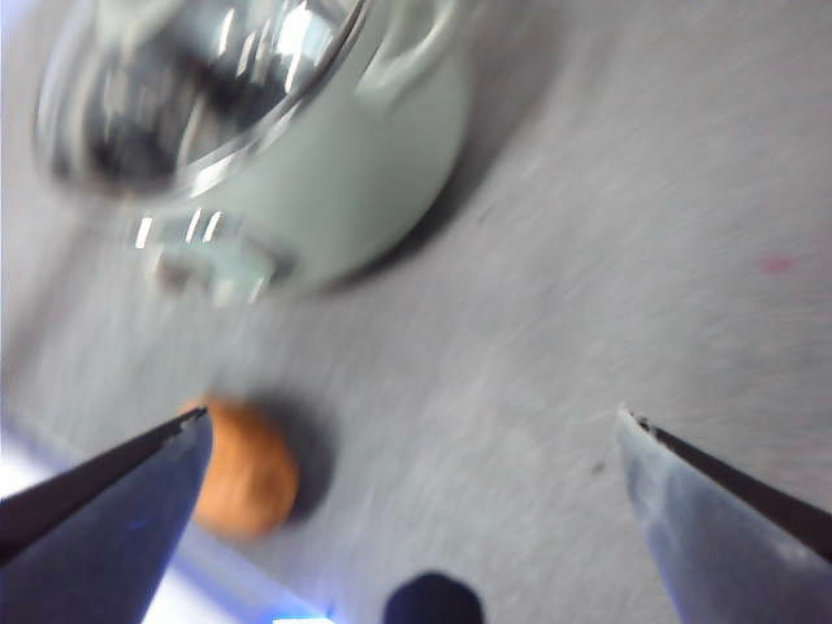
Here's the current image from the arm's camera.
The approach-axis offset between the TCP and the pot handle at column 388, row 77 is 0.182 m.
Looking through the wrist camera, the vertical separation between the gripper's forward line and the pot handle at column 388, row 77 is 0.075 m up.
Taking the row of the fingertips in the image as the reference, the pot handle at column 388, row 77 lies above it.
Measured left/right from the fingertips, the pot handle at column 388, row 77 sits 0.017 m to the left.
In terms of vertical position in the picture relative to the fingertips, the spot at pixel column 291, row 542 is further down.
